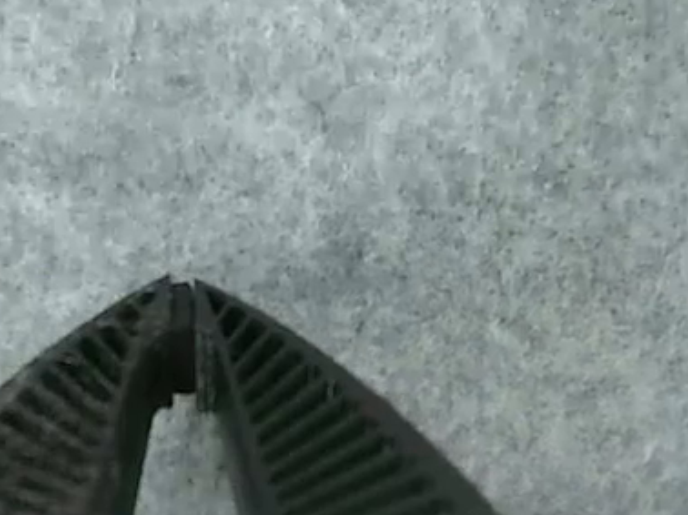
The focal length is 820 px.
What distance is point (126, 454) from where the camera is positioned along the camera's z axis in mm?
101

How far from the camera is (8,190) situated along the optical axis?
13.2cm

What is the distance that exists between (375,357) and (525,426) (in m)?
0.029

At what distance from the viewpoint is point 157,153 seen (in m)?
0.137

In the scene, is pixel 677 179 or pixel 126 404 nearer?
pixel 126 404

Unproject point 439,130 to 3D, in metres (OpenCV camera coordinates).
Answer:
(0.017, -0.022, 0.147)

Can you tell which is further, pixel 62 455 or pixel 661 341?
pixel 661 341

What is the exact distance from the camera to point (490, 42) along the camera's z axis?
14.8cm

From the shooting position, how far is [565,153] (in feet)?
0.497

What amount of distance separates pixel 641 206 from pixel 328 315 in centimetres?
5.9

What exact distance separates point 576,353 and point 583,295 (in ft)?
0.034

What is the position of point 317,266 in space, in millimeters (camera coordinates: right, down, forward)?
(-5, 2, 143)

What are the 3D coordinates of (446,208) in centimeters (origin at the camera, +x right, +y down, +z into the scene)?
(1.8, -0.9, 14.8)

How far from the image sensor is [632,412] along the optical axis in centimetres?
15.5

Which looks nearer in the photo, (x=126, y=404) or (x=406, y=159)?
(x=126, y=404)

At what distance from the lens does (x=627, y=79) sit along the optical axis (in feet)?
0.502

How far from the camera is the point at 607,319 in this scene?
0.154 metres

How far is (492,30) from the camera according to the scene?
14.8 centimetres

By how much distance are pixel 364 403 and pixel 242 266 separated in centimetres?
4.5
